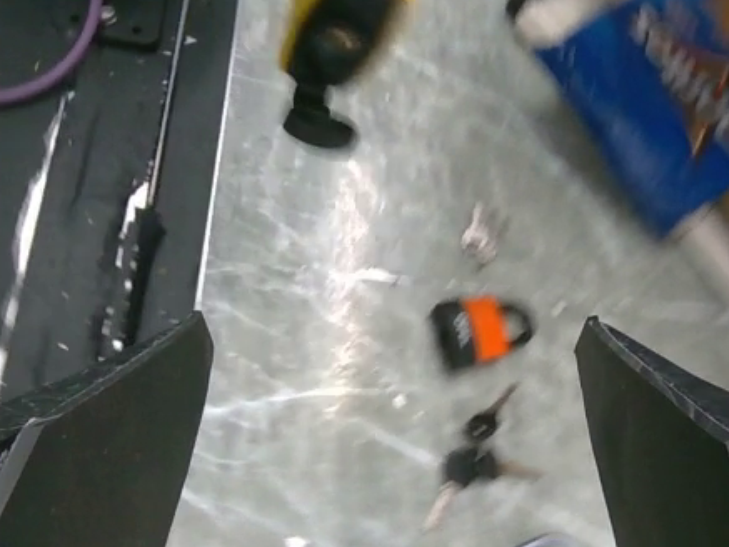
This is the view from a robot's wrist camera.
Where along the depth axis is the surface at (x=626, y=99), counting from the camera in m? Answer in a sentence.

The depth is 0.477 metres.

Where along the depth axis is the surface at (x=444, y=262), counting from the camera in m? Answer in a sentence.

The depth is 0.471 metres.

Where along the depth axis is the surface at (x=281, y=536), counting from the camera in m? Answer in a sentence.

The depth is 0.391 metres.

